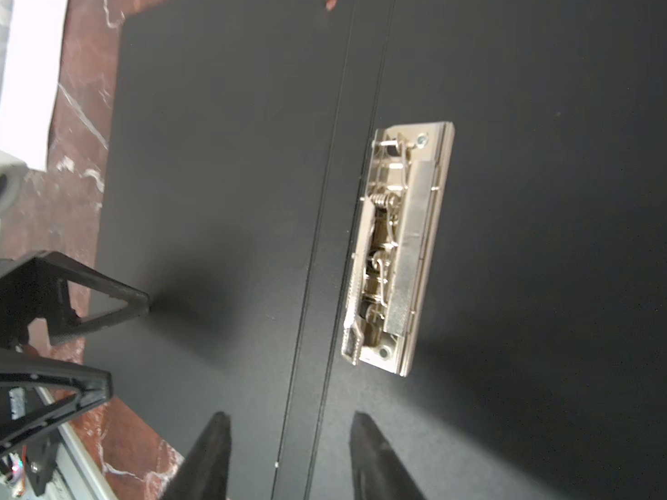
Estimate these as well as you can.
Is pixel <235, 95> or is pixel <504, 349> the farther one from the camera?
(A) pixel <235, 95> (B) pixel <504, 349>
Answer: A
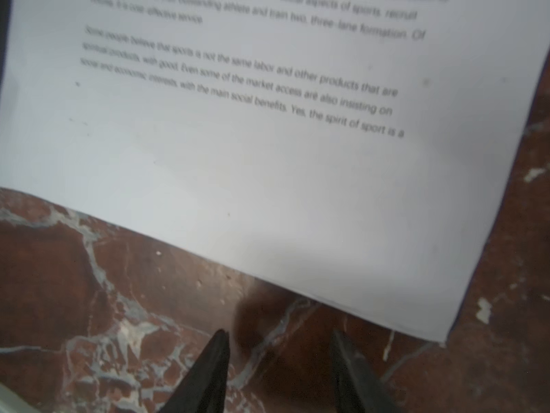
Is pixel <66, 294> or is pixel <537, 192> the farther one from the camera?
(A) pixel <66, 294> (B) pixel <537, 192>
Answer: A
